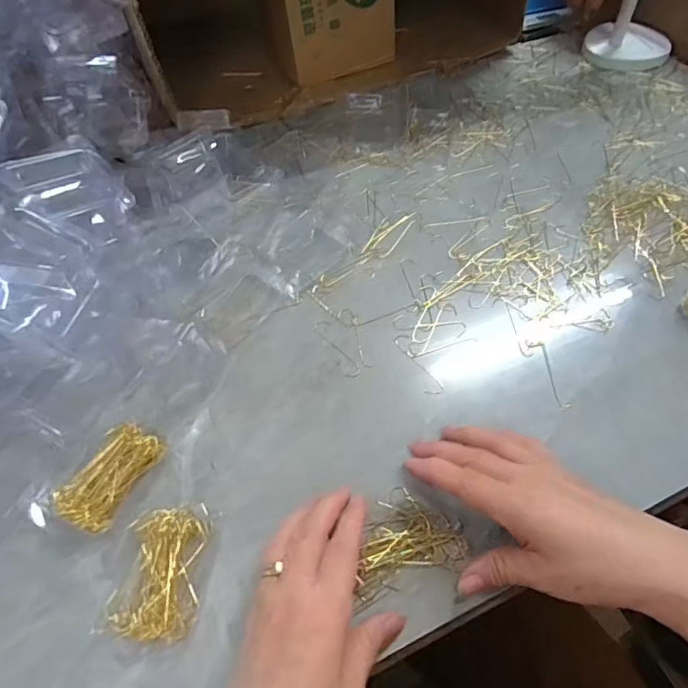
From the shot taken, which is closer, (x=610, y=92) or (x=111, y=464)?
(x=111, y=464)

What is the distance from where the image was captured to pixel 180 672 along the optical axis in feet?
1.10

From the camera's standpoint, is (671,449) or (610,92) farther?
(610,92)

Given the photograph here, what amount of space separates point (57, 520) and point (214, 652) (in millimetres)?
141

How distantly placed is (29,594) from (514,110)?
68.2 cm

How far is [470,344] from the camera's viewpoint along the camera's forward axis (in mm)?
444

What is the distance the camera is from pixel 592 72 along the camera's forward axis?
683 millimetres

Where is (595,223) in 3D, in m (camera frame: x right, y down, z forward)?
(0.264, -0.126, 0.514)

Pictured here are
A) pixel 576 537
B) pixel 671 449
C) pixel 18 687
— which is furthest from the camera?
pixel 671 449

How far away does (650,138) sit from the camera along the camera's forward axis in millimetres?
593

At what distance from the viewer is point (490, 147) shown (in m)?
0.60

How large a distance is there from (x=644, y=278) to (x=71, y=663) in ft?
1.75

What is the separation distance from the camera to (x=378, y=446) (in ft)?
1.32

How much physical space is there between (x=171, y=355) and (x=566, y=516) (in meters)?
0.33

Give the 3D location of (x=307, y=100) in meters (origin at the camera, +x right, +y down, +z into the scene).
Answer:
(-0.046, -0.313, 0.644)

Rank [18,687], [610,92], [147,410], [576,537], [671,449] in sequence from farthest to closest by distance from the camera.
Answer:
[610,92], [147,410], [671,449], [18,687], [576,537]

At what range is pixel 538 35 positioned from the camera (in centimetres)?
77.8

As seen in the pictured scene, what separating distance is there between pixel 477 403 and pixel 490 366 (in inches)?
1.47

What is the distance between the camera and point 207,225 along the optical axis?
51.9 cm

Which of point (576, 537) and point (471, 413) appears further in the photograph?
point (471, 413)

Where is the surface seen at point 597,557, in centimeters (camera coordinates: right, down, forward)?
(13.8, 11.4, 28.2)

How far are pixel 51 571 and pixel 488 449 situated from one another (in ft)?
0.98

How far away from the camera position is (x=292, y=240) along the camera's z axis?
518 mm
